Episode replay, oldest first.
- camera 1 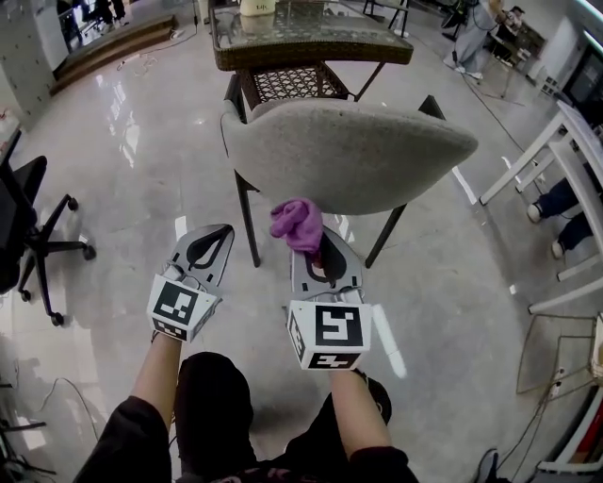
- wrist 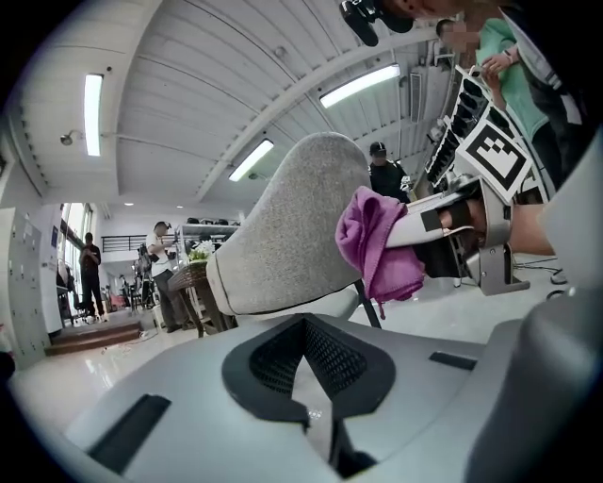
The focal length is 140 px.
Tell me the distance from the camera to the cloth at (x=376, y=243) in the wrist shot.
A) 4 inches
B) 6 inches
B

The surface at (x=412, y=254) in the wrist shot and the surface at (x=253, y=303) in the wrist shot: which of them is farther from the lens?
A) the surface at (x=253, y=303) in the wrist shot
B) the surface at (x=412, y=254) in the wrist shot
A

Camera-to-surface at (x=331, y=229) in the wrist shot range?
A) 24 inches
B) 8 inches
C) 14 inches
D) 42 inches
B

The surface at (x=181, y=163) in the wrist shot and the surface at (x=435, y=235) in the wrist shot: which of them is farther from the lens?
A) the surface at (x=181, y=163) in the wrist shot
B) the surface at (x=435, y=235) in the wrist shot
A

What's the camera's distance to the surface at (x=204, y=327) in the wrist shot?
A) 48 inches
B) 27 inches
B

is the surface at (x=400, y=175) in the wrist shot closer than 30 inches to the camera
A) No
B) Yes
A

